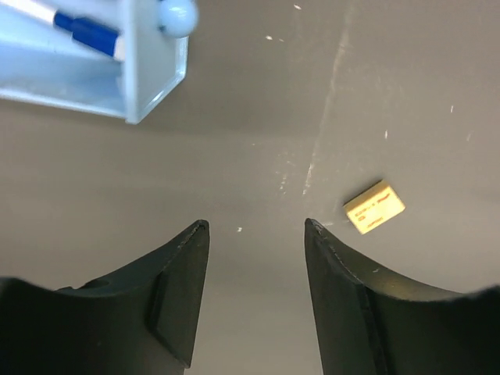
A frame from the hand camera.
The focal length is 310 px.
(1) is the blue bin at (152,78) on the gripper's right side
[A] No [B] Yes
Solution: A
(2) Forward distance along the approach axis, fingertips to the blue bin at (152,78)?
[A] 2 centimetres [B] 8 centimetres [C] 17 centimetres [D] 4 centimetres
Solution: D
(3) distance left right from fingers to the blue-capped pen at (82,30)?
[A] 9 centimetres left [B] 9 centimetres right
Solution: A
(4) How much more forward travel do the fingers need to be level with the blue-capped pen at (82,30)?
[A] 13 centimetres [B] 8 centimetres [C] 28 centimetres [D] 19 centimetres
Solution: B
